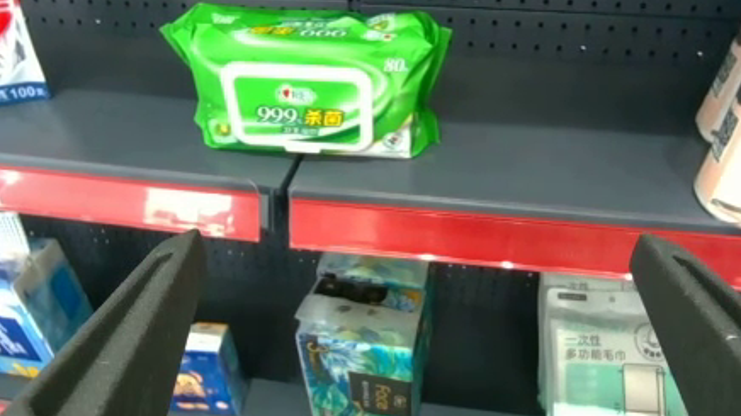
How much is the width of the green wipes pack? 11.1 cm.
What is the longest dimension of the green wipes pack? 18.3 cm.
